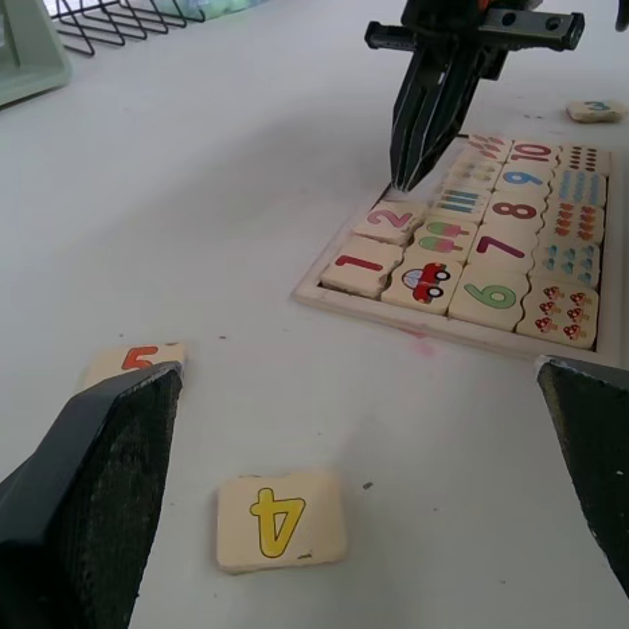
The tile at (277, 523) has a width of 3.5 centimeters.
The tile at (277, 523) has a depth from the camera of 14.5 centimeters.
